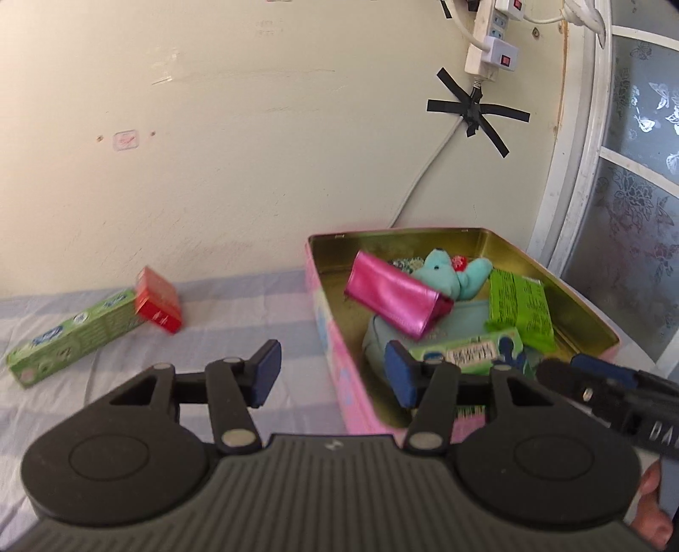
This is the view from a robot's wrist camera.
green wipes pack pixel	x=520, y=312
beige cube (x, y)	Not found.
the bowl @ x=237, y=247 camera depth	No bowl in view.
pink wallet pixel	x=397, y=304
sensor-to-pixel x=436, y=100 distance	39.9 cm.
